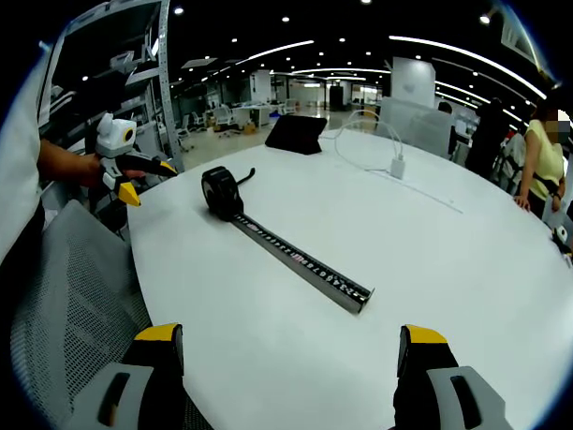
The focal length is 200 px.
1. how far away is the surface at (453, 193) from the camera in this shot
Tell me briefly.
The distance between the lens and the surface at (453, 193) is 41.5 cm.
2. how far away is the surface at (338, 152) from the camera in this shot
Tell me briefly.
The distance between the lens and the surface at (338, 152) is 63.7 cm.
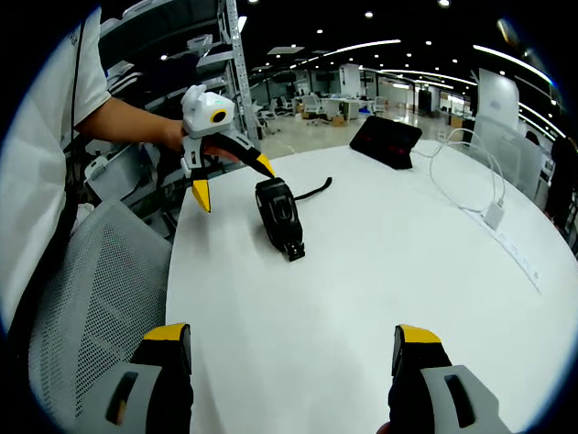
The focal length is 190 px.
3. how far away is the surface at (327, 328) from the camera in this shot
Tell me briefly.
The distance between the lens and the surface at (327, 328) is 17.5 cm.
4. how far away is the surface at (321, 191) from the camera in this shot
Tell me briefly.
The distance between the lens and the surface at (321, 191) is 39.0 cm.
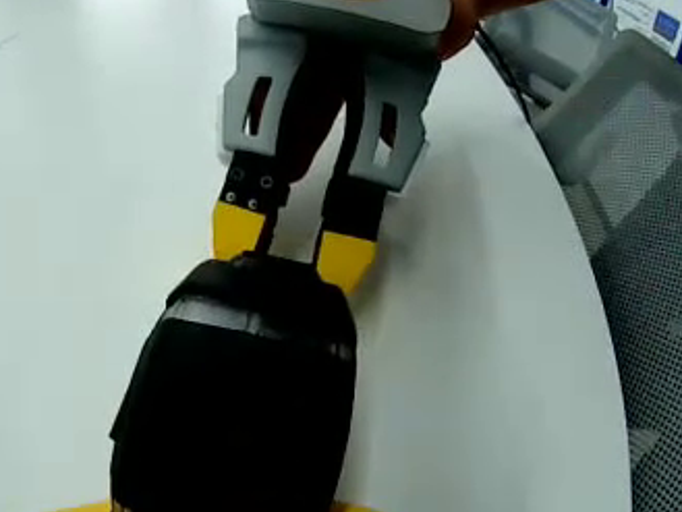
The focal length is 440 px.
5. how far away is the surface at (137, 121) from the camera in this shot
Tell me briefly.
The distance between the lens and the surface at (137, 121) is 26.7 cm.
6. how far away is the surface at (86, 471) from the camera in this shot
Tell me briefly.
The distance between the lens and the surface at (86, 471) is 12.1 cm.
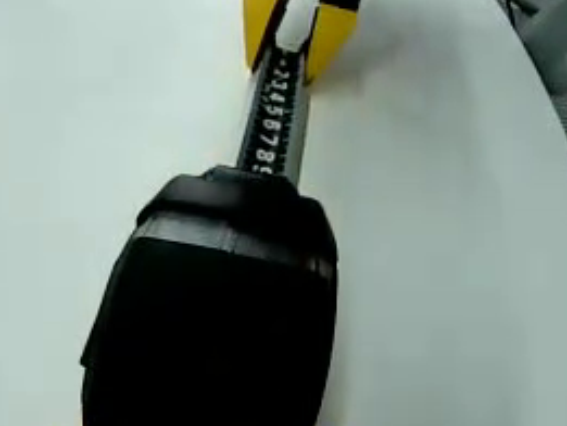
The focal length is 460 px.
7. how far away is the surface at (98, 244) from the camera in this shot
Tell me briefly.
The distance between the lens and the surface at (98, 244) is 17.4 cm.
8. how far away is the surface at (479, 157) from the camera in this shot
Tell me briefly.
The distance between the lens and the surface at (479, 157) is 24.6 cm.
